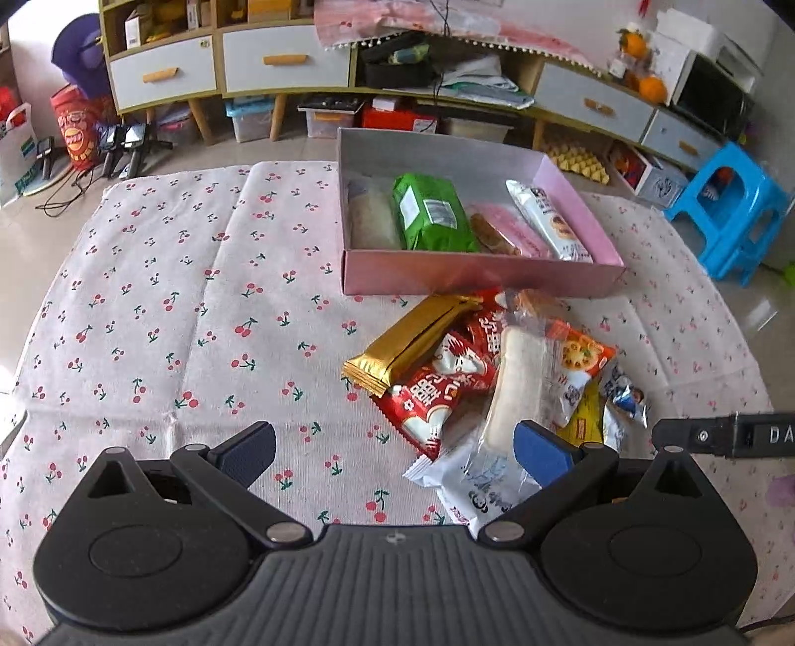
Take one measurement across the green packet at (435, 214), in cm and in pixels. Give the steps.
True span ≈ 5.0 cm
Opposite edges: (402, 223), (462, 207)
Apparent span = √((462 − 402)² + (223 − 207)²) = 62 px
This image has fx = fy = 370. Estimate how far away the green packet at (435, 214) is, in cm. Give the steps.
Depth = focal length × true span ÷ apparent span = 370 × 5.0 ÷ 62 = 29.8 cm
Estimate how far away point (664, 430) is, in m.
0.157
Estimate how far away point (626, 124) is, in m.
0.929
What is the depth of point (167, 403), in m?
0.210
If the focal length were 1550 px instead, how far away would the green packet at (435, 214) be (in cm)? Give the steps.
Depth = focal length × true span ÷ apparent span = 1550 × 5.0 ÷ 62 = 125.0 cm
